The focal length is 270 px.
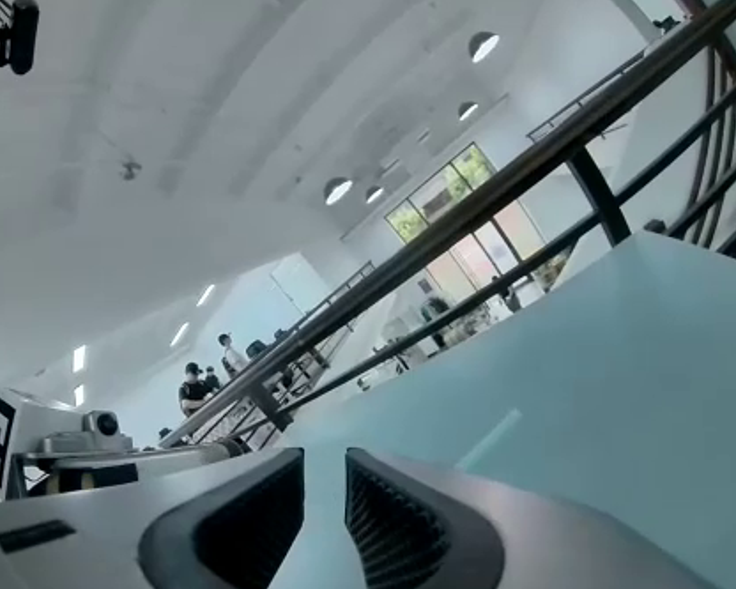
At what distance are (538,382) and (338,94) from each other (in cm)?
515.8

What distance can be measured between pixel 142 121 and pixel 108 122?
15.91 inches

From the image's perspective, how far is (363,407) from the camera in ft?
2.595

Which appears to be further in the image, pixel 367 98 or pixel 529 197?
pixel 529 197

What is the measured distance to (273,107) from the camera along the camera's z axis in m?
3.391

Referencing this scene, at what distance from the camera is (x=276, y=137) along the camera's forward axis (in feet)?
12.975

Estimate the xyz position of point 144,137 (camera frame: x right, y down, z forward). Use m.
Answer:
(-2.428, -1.881, 2.172)

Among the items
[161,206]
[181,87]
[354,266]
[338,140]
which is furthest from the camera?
[354,266]

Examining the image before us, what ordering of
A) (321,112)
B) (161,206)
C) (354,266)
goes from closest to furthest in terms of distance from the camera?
(161,206) → (321,112) → (354,266)

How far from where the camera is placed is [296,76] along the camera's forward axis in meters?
3.194

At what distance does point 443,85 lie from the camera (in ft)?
18.090

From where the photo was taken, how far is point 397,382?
31.38 inches

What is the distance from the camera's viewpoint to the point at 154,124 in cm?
218.0

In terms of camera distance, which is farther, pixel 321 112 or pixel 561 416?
pixel 321 112

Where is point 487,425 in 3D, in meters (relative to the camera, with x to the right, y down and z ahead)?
(0.209, 0.216, 0.415)

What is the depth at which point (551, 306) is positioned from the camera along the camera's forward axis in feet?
1.885

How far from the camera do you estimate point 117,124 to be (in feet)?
5.810

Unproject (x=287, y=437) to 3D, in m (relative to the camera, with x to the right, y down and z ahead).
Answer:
(-0.311, 0.578, 0.950)

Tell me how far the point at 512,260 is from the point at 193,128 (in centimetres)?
806.7

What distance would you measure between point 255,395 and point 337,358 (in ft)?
11.305

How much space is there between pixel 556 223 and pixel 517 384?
8227 mm

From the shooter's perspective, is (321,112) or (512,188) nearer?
(512,188)

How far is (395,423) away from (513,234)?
837.4cm
